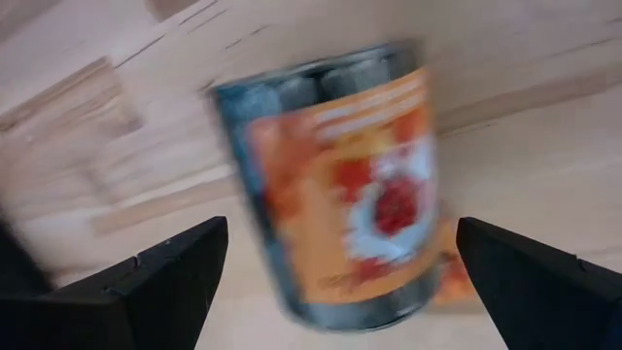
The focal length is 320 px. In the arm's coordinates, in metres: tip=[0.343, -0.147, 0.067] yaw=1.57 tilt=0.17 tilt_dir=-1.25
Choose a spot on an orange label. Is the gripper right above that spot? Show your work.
Orange label: at (330, 185)
Spot straight below the gripper: (342, 232)
Offset right in the image ≈ -0.003 m
Offset up in the image ≈ 0.022 m
Image right, in the arm's axes = (cos(yaw), sin(yaw)) = (cos(1.57), sin(1.57)) = (0.001, 1.000)
Image up, in the arm's axes = (-sin(yaw), cos(yaw)) = (-1.000, 0.001)
Move = offset right · image right + offset up · image up = -0.003 · (0.001, 1.000) + 0.022 · (-1.000, 0.001) = (-0.022, -0.003) m
Goal = tip + move = (0.343, -0.147) + (-0.022, -0.003) = (0.321, -0.150) m
Distance to move = √((-0.022)² + (-0.003)²) = 0.022 m
Lined up (within 0.02 m)? 0.022 ≥ 0.02, so no
